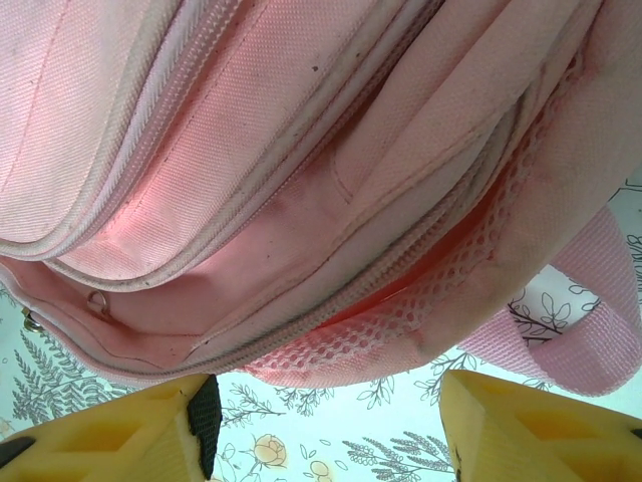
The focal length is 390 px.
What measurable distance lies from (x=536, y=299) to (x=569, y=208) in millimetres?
58

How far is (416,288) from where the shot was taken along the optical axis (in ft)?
0.33

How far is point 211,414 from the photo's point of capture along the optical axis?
88 millimetres

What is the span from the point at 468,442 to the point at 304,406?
0.11m

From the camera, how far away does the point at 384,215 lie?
0.279ft

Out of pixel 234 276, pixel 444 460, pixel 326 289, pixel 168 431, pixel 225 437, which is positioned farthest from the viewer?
pixel 225 437

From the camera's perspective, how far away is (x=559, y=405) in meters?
0.07

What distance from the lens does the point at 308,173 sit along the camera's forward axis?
0.10 m

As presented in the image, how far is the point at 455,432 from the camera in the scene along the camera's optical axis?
85mm

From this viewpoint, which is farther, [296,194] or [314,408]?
[314,408]

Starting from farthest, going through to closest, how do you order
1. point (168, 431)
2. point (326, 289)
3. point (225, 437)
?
point (225, 437) → point (326, 289) → point (168, 431)

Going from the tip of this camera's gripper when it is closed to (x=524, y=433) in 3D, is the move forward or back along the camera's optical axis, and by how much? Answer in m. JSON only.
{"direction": "back", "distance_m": 0.031}

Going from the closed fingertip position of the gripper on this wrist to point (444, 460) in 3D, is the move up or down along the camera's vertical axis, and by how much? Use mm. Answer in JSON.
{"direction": "down", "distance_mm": 52}

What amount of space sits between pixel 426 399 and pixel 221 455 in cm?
11.6

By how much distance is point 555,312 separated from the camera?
13.1 centimetres

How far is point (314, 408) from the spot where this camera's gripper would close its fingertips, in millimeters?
90

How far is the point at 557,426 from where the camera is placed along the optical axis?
7.1cm

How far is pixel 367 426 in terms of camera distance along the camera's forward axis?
6.52 inches

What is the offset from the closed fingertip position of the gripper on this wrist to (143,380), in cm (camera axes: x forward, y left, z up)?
(3.1, 5.9, -0.9)

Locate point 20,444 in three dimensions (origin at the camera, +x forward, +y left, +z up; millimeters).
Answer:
(62, 49, -33)

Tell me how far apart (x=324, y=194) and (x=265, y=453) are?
0.485 feet

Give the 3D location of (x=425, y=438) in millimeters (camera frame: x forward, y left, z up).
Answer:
(156, -41, -79)

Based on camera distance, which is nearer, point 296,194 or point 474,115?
point 474,115

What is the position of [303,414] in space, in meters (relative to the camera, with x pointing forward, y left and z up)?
(0.177, 0.009, -0.079)

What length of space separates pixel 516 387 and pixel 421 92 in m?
0.07

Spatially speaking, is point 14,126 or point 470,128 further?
point 14,126

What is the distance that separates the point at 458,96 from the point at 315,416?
14.8 cm
